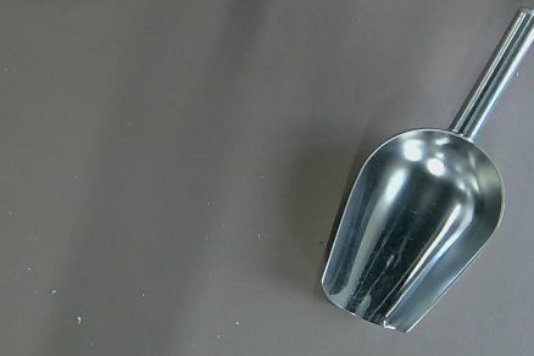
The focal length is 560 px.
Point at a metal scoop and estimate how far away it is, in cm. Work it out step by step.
Position in the image: (423, 210)
Edge pixels: (402, 134), (502, 204)
Span in pixels = √((502 - 402)² + (204 - 134)²) = 122 px
True span ≈ 7.9 cm
Distance = focal length × true span / span in pixels = 560 × 7.9 / 122 = 36.3 cm
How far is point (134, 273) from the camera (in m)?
0.407
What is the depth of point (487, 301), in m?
0.406
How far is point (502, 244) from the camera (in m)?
0.409
